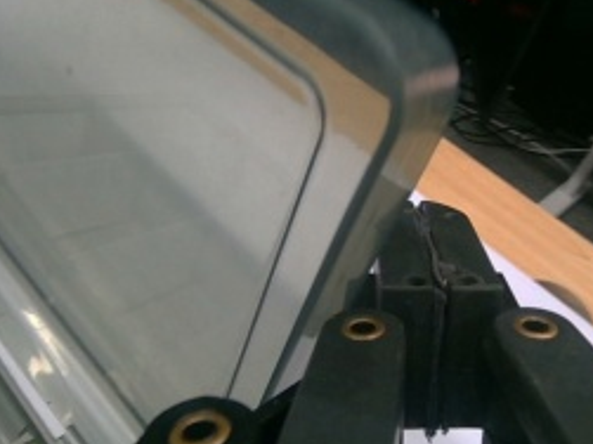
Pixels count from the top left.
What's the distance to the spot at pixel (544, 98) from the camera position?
Roughly 1.707 m
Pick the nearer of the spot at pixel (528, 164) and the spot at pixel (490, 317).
The spot at pixel (490, 317)
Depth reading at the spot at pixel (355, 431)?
Roughly 0.053 m
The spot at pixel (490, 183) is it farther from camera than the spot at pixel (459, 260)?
Yes
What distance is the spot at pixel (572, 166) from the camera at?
Roughly 1.661 m
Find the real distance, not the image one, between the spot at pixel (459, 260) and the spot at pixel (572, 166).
Roughly 1.841 m
